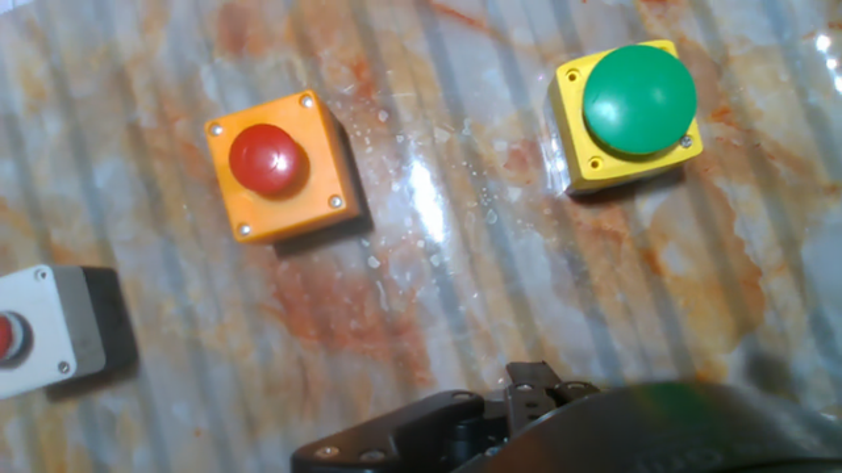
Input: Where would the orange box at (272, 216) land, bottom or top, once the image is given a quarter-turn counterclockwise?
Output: bottom
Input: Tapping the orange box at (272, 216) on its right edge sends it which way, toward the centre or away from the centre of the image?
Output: away from the centre
